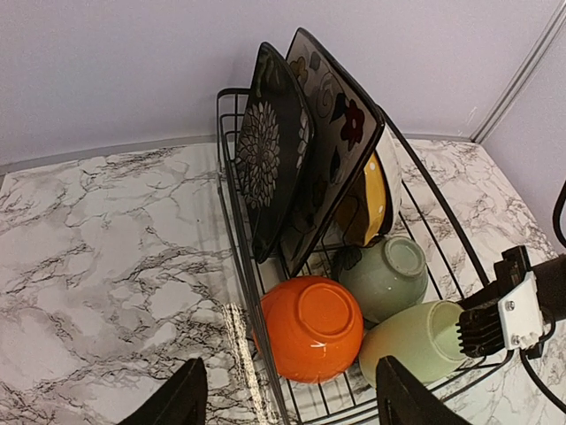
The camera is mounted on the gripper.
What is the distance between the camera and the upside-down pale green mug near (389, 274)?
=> 12.0 in
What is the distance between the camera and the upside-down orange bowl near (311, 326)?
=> 9.9 in
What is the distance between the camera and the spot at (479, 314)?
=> 6.6 in
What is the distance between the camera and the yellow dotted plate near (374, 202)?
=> 10.7 in
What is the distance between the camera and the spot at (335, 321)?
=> 10.2 in
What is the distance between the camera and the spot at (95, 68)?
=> 12.5 in
